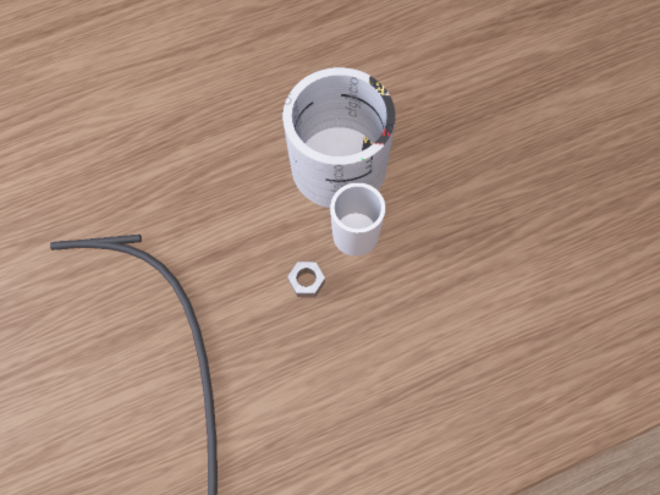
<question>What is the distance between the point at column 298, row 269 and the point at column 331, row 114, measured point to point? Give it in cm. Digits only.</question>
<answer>10.5</answer>
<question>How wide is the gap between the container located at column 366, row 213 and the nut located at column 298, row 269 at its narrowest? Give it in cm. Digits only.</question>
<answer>1.8</answer>
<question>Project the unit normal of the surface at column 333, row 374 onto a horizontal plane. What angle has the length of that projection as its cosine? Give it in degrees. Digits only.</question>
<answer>90</answer>
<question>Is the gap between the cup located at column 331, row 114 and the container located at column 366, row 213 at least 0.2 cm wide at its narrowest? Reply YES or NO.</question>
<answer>YES</answer>
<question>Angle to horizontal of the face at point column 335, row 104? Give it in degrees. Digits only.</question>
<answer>90</answer>
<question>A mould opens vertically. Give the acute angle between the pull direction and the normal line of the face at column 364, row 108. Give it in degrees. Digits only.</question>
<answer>90</answer>
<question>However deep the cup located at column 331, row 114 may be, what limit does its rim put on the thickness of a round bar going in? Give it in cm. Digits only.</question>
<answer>5.4</answer>
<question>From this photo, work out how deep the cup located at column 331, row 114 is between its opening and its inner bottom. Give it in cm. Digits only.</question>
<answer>5.3</answer>
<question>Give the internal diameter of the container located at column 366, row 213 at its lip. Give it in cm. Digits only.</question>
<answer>2.7</answer>
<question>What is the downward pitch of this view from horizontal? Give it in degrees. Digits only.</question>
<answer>68</answer>
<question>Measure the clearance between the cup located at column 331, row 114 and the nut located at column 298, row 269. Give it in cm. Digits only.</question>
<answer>4.2</answer>
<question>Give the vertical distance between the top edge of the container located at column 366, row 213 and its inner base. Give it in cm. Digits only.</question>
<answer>3.5</answer>
